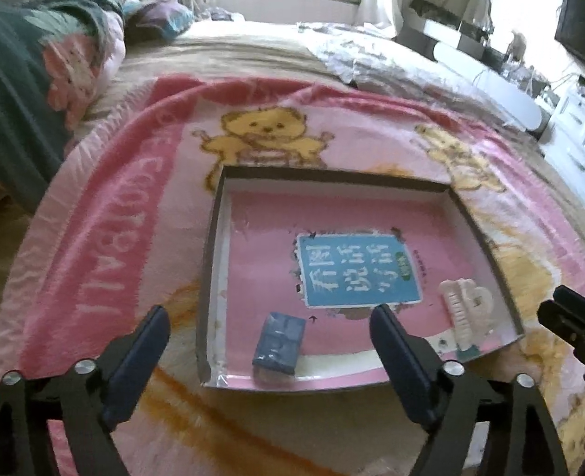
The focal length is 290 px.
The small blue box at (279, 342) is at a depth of 19.2 cm.
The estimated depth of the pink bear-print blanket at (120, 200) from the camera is 28.5 cm.
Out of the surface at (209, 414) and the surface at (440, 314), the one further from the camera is the surface at (440, 314).
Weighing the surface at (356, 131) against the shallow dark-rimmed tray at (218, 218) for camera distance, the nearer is the shallow dark-rimmed tray at (218, 218).
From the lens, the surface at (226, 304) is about 23.2 cm away.
